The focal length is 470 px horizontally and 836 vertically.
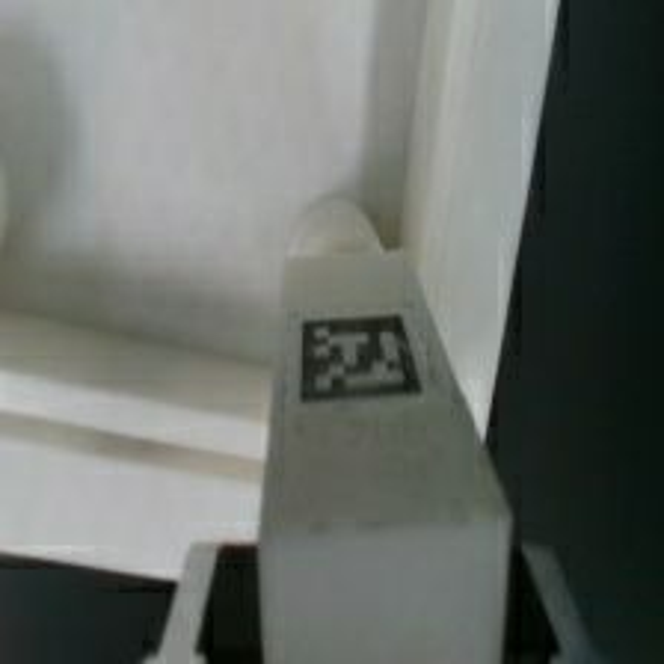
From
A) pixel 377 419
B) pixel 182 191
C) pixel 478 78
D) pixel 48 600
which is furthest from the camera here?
pixel 48 600

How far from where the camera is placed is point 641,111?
155 millimetres

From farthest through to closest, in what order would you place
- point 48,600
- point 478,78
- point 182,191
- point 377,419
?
point 48,600, point 182,191, point 478,78, point 377,419

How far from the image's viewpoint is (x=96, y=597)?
16.6cm

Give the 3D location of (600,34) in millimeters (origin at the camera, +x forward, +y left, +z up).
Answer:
(148, -83, 52)

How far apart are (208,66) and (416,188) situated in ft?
0.207

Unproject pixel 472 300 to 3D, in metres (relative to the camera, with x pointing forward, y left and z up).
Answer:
(0.130, -0.038, 0.004)

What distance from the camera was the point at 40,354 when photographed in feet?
0.425

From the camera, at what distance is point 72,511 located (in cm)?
12.8

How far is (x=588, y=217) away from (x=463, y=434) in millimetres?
118

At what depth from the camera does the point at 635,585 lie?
192 mm

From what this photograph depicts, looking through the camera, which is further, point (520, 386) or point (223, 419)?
point (520, 386)

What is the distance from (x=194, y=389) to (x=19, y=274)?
5.7cm

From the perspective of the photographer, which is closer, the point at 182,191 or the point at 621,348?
the point at 182,191

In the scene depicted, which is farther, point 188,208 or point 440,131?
point 188,208

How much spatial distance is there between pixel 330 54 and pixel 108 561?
10.3 centimetres

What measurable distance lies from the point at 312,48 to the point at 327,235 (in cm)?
3.3

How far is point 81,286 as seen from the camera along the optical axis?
14.2 centimetres

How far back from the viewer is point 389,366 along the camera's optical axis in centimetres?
8.0

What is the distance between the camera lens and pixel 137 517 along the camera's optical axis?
0.130m

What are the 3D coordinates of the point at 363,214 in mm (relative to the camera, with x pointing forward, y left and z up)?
(143, -8, 19)

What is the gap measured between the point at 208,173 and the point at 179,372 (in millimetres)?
34

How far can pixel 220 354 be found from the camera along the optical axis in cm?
15.0
